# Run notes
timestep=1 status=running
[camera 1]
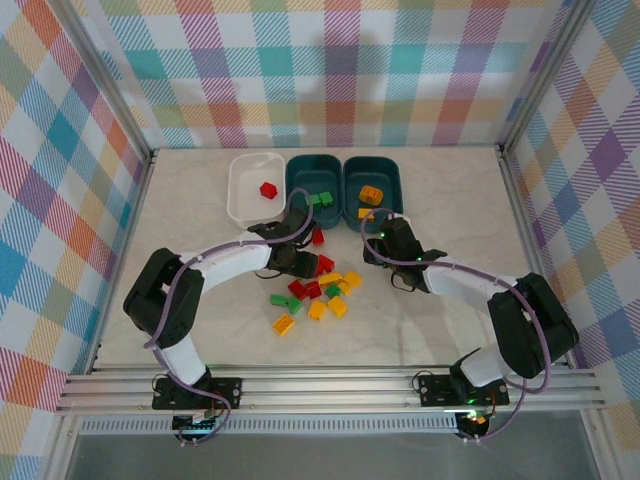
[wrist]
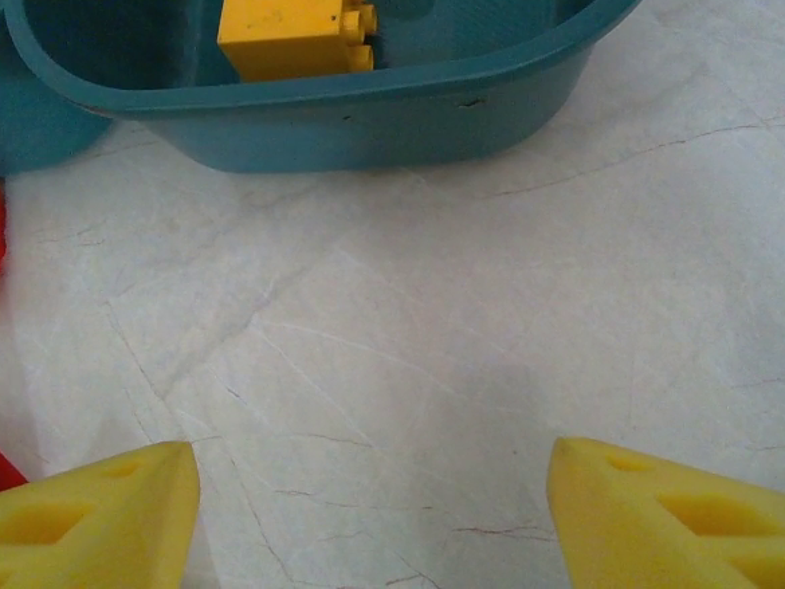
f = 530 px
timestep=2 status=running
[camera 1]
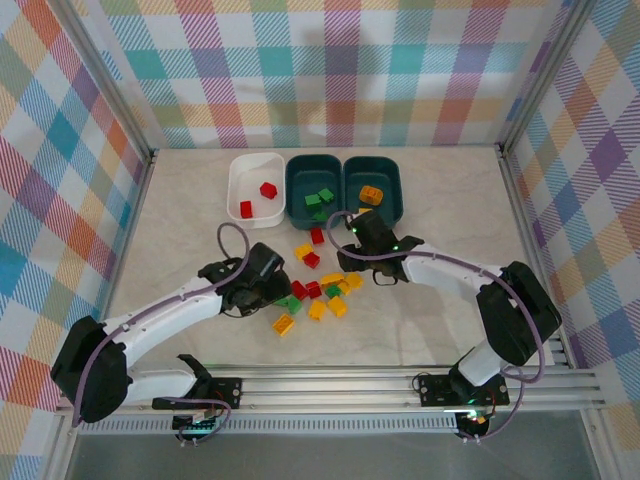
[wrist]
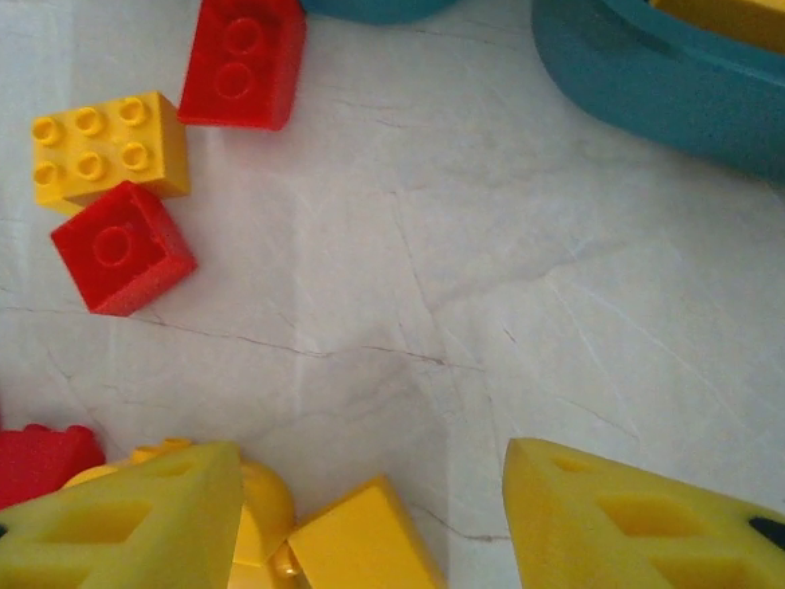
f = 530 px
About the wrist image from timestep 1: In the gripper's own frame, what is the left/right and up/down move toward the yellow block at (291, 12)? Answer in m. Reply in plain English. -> To center the yellow block at (291, 12) on the tool axis, the gripper moves 0.023 m left and 0.072 m up.
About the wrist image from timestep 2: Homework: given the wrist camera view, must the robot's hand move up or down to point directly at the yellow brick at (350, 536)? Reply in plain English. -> Judging by the wrist camera, the tool tip reaches alignment with the yellow brick at (350, 536) by moving down.
